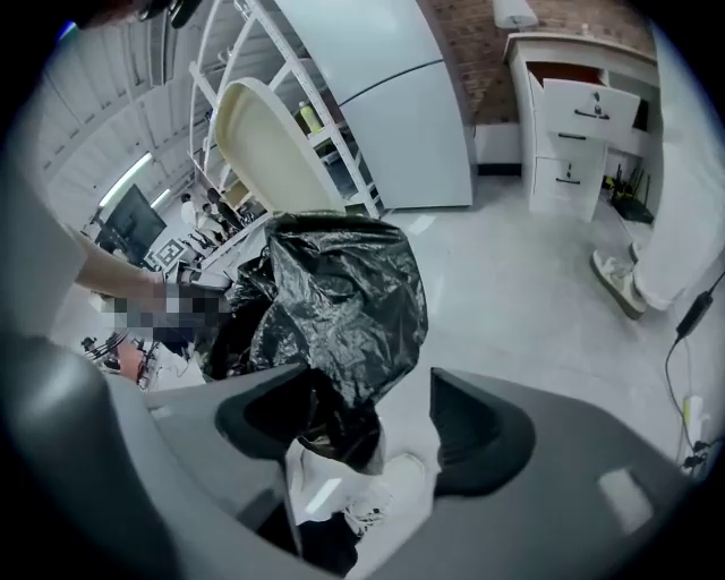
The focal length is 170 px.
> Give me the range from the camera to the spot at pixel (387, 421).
39 centimetres
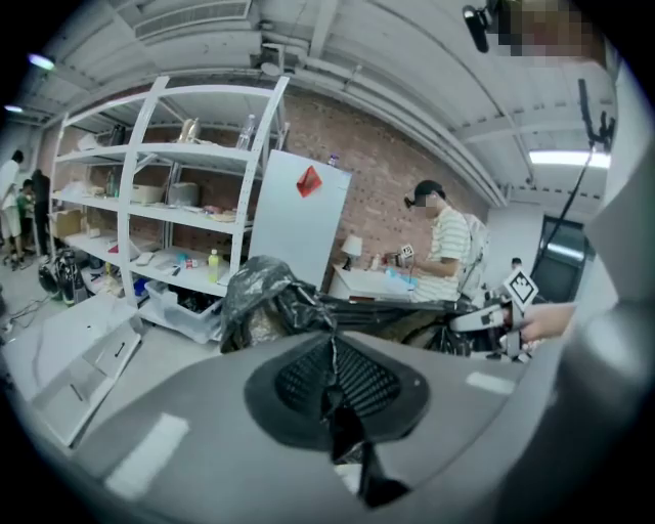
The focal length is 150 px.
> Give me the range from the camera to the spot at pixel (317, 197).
94 centimetres
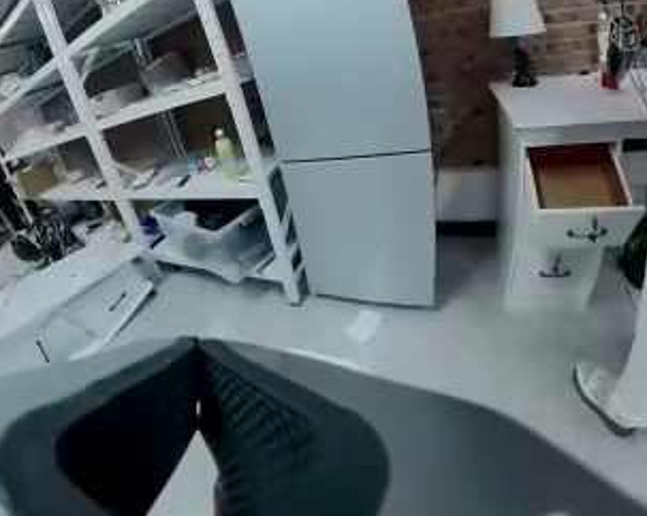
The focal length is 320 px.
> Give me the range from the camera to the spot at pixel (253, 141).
110 centimetres
